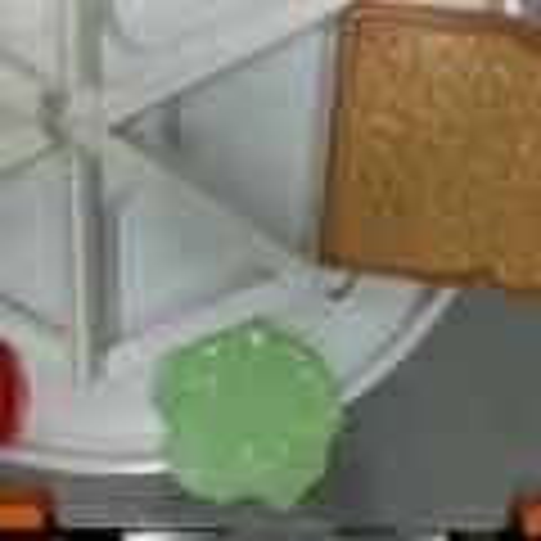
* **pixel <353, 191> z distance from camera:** 0.217 m
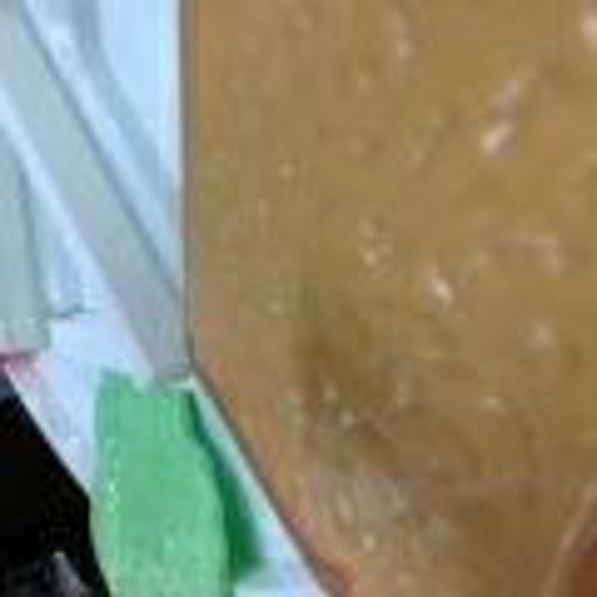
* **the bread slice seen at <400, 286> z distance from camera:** 0.061 m
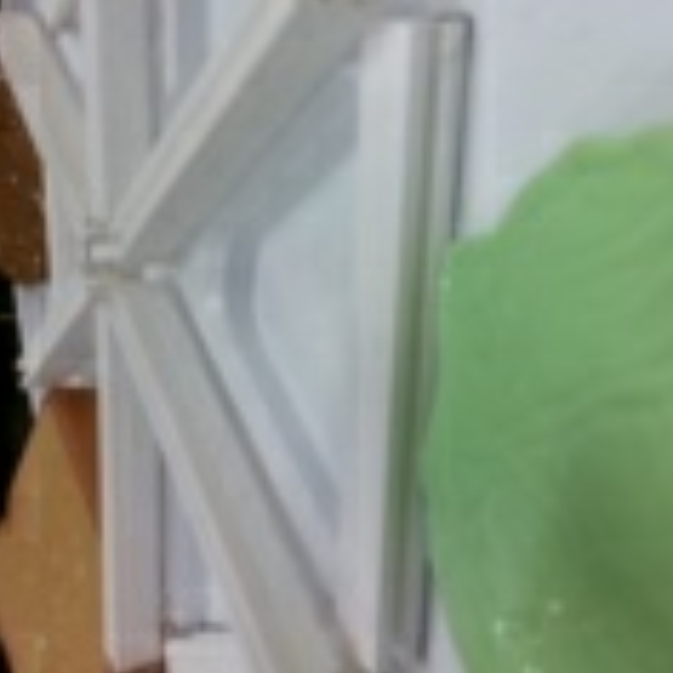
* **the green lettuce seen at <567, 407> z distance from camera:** 0.077 m
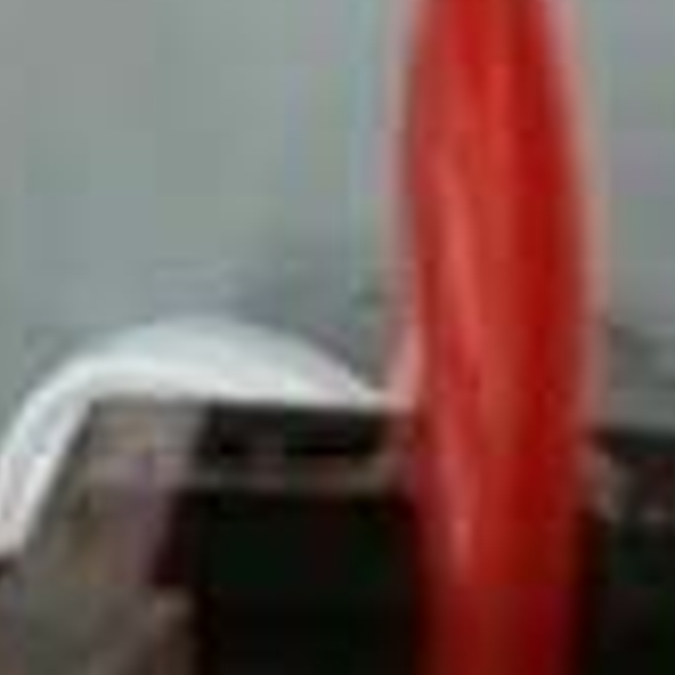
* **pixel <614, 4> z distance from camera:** 0.279 m
